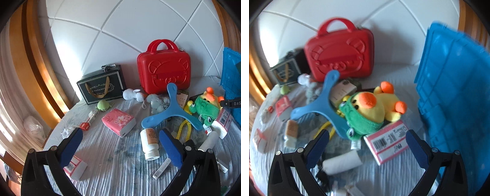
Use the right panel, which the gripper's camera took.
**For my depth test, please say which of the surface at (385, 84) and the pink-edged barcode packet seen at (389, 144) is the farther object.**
the surface at (385, 84)

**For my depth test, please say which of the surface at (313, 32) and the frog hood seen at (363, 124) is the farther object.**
the surface at (313, 32)

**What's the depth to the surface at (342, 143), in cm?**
25.1 centimetres

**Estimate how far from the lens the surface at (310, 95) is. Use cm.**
29.4 centimetres

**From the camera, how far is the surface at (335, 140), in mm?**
255 millimetres

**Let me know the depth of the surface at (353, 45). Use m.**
0.284 metres

